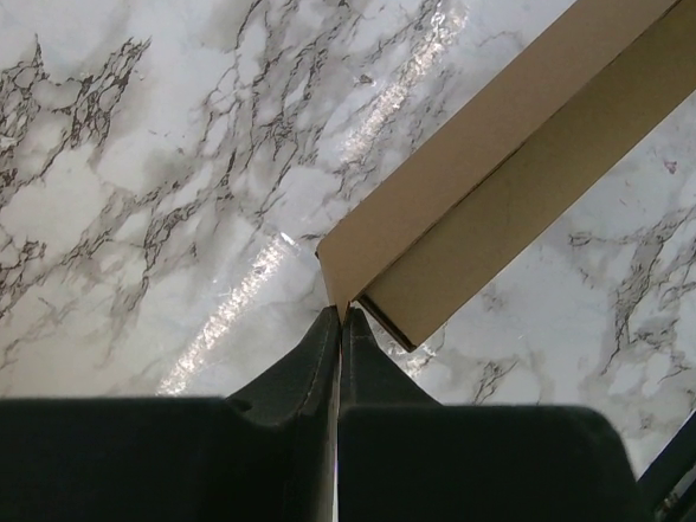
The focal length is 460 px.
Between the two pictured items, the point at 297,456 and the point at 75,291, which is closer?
the point at 297,456

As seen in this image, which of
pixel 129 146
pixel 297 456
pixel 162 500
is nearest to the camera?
pixel 162 500

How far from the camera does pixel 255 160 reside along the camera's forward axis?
0.254m

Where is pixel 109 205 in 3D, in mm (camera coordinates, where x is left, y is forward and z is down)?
(129, 253, -30)

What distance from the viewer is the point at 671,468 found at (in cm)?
26.9

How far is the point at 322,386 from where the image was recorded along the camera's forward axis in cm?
8.6

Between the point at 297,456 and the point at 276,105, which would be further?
the point at 276,105

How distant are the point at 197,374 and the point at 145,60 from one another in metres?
0.172

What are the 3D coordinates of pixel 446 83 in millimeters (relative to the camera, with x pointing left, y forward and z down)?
(-55, 255, -99)

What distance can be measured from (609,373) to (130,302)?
0.276 m

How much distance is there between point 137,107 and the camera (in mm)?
251

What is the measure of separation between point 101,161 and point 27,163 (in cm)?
3.8

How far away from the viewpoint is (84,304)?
0.255m

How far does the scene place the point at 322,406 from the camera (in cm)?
8.0

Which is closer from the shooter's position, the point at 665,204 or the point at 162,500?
the point at 162,500

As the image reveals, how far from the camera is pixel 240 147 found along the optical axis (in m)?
0.254

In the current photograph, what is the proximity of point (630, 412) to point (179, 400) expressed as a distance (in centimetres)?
30.5

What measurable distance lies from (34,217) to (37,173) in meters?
0.023

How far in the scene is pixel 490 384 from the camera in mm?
264

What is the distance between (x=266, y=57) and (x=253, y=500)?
0.246 metres

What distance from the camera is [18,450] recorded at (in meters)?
0.033

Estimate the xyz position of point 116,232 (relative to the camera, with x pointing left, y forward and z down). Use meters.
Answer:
(0.125, 0.254, -0.015)

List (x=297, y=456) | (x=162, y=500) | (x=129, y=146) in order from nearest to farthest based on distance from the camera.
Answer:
(x=162, y=500) < (x=297, y=456) < (x=129, y=146)
